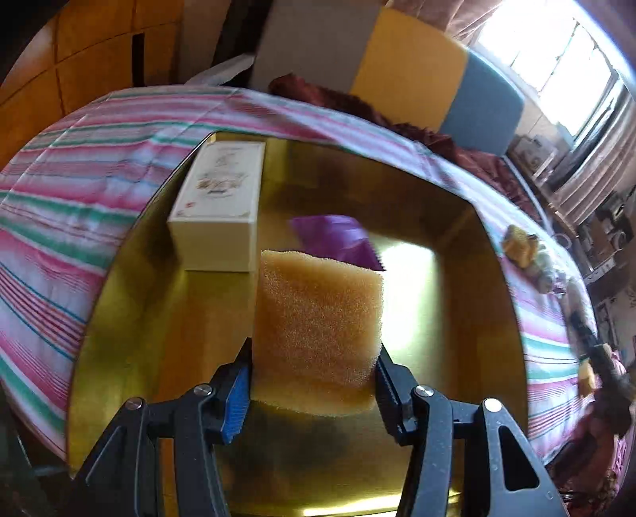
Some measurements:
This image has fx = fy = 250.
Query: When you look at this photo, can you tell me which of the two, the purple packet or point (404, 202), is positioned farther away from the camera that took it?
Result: Point (404, 202).
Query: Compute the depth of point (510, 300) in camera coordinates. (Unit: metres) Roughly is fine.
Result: 0.15 meters.
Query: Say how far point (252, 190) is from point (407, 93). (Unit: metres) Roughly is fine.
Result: 0.89 meters.
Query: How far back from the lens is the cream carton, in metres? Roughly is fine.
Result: 0.13 meters.
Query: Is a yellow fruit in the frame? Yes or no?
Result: No.
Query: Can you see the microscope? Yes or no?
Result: No.
